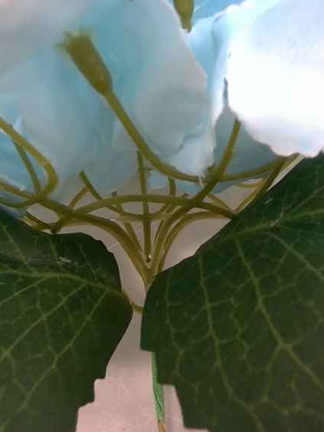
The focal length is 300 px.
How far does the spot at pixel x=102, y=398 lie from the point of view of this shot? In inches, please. 4.7 in
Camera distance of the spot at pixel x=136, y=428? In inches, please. 4.8 in
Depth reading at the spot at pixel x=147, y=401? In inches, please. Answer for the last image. 4.7 in
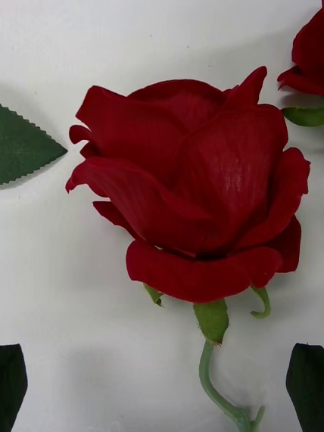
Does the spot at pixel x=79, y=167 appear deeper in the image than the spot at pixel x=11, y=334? No
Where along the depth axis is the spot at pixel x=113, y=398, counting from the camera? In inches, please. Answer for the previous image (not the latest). 4.7 in
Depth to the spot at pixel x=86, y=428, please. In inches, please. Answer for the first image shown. 4.7 in
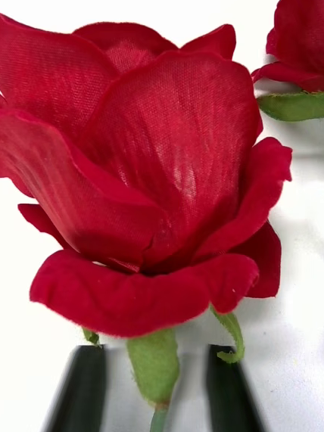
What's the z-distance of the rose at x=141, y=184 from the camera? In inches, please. 2.4 in
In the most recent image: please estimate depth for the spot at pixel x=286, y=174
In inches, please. 2.6 in
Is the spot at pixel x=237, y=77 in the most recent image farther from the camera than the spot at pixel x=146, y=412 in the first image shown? No
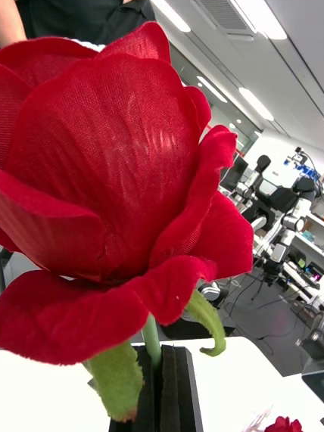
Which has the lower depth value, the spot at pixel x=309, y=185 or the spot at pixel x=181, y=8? The spot at pixel x=309, y=185
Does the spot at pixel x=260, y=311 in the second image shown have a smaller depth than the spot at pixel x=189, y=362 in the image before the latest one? No
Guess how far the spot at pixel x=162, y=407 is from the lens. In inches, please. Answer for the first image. 4.8 in
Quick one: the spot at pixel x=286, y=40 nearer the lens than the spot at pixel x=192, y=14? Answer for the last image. Yes
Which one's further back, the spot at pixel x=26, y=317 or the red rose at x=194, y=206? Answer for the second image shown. The spot at pixel x=26, y=317
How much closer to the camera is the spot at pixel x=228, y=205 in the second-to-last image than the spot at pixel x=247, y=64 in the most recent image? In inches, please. 190.4 in
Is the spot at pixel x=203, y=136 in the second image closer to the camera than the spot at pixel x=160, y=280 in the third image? No
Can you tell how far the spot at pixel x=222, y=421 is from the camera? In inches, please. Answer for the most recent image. 22.4 in
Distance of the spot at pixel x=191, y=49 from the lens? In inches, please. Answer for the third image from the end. 6.0 in
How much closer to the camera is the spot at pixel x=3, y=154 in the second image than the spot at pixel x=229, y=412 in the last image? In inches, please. 18.1 in
